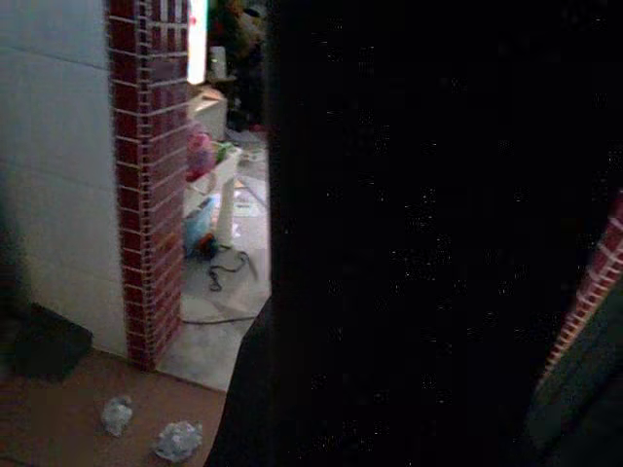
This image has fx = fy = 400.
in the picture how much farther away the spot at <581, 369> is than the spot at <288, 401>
How much farther the spot at <581, 369> is than the spot at <288, 401> from the camera: 73.3 cm.
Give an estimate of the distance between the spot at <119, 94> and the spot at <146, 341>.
The spot at <146, 341> lies at a distance from the spot at <119, 94> of about 59.8 cm.
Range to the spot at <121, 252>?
In camera coordinates, the spot at <121, 252> has a depth of 87.1 cm.
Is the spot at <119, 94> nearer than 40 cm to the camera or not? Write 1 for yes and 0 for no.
0
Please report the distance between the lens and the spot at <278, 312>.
Measured from the camera, the spot at <278, 312> is 6.5 cm away.
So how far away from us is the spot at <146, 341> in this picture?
The depth of the spot at <146, 341> is 99.5 cm.
